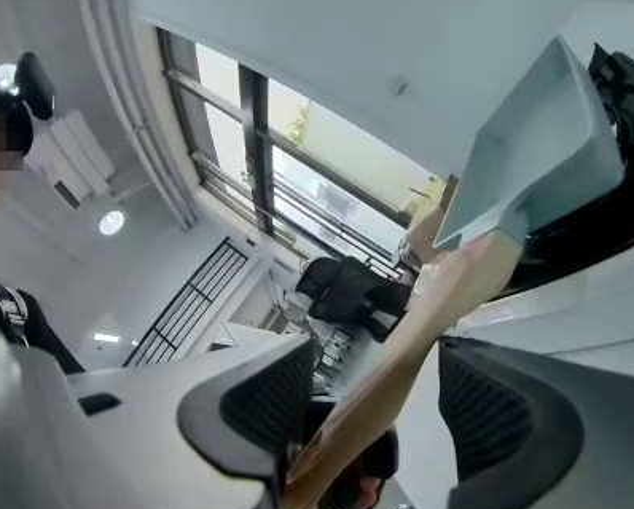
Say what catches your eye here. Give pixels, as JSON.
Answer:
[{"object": "handle", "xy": [405, 351]}]

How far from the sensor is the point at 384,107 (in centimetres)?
121.7

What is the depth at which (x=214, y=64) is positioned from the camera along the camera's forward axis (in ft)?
7.450

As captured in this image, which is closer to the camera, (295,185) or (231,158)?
(295,185)

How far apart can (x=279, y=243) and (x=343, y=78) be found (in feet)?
13.910

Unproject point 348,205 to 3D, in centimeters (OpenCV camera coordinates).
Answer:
(36.0, -58.7, 281.1)

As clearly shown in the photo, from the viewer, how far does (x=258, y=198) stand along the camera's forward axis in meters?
3.988

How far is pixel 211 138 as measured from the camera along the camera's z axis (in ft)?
12.212

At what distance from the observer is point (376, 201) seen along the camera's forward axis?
240.5cm

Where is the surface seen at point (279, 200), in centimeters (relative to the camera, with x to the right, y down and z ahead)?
(-60.4, -83.9, 378.3)

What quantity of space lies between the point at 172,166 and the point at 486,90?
18.395 ft

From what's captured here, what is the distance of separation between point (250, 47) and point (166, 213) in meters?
6.276

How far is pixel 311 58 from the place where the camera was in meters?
1.227

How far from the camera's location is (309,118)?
6.890 feet

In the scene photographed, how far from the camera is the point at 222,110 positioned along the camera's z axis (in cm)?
268.4

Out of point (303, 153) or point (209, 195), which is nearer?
point (303, 153)

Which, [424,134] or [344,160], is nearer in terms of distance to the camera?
[424,134]

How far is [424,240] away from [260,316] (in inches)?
257.62
